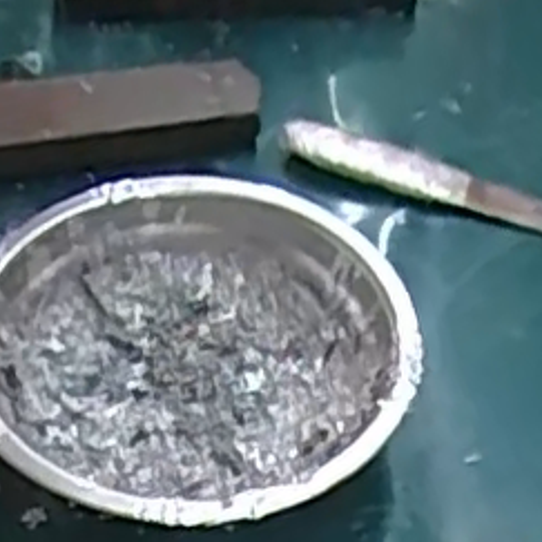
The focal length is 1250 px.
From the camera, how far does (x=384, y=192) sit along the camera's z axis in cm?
44.6

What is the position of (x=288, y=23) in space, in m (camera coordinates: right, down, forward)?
(0.007, -0.098, 0.508)

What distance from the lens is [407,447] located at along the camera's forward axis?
363 millimetres

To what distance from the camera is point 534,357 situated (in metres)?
0.388

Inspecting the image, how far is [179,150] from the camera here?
1.478 feet

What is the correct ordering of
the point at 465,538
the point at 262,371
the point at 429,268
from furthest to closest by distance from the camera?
the point at 429,268 > the point at 262,371 > the point at 465,538

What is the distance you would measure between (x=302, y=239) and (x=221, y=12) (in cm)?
14.9

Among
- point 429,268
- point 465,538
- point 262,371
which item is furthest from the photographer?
point 429,268

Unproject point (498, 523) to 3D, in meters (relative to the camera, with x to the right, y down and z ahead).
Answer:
(0.064, 0.071, 0.350)

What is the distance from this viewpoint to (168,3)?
1.674ft

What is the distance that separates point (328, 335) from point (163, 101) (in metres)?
0.121

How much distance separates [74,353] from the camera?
0.383m

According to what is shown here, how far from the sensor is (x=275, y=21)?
0.507 meters

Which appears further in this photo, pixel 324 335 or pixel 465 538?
pixel 324 335

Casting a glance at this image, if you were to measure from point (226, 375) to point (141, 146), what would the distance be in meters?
0.104

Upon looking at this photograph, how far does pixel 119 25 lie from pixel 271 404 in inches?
7.95

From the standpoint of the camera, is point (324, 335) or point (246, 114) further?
point (246, 114)

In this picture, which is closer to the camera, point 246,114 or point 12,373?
point 12,373

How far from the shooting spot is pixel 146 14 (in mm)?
510

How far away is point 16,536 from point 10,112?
163mm

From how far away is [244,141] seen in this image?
460 millimetres

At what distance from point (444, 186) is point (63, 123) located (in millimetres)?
136

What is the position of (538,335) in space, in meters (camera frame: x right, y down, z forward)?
(0.084, 0.020, 0.397)
